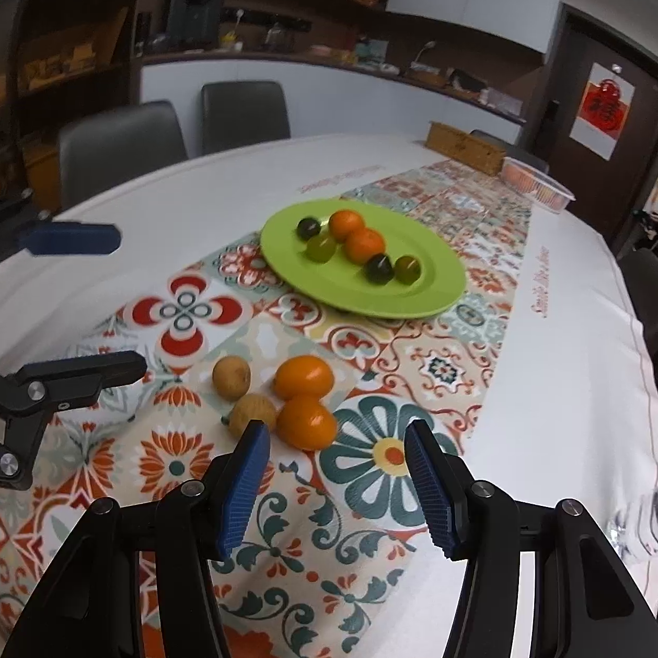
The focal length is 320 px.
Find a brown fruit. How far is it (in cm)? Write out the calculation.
Location: (232, 372)
Endpoints: (231, 355), (231, 400)
Size in the image = 400 - 355 = 45 px
True size ≈ 2.8 cm
Depth = focal length * true size / size in the image = 320 * 2.8 / 45 = 19.9 cm
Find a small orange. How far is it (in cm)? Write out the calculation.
Location: (307, 426)
Endpoints: (280, 410), (335, 437)
Size in the image = sqrt((335 - 280)^2 + (437 - 410)^2) = 61 px
True size ≈ 3.5 cm
Depth = focal length * true size / size in the image = 320 * 3.5 / 61 = 18.4 cm
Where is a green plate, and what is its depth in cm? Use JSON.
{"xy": [336, 283], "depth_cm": 29.5}
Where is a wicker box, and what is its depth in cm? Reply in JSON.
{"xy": [470, 150], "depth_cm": 82.7}
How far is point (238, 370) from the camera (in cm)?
19.2
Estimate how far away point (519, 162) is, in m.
0.855
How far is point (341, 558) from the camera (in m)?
0.147
